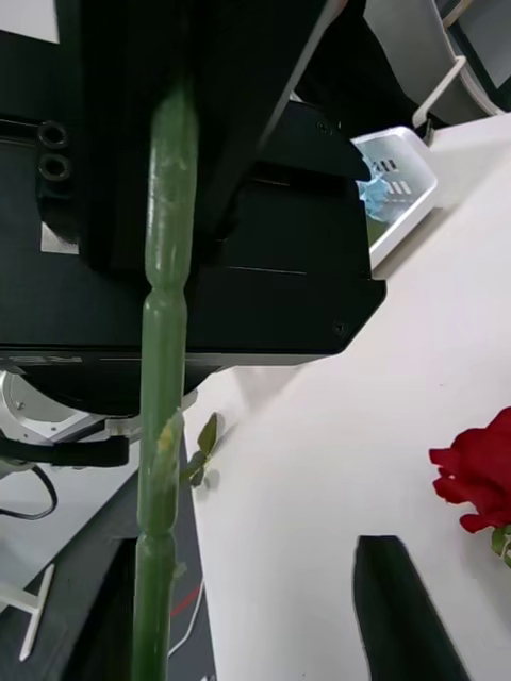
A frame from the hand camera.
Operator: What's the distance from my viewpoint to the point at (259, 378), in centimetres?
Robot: around 67 cm
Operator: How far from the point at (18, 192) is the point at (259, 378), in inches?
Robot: around 23 in
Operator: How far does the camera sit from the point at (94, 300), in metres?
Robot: around 0.09 m
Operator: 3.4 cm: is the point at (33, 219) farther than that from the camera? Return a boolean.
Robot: true
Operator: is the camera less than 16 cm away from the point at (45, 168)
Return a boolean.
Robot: true
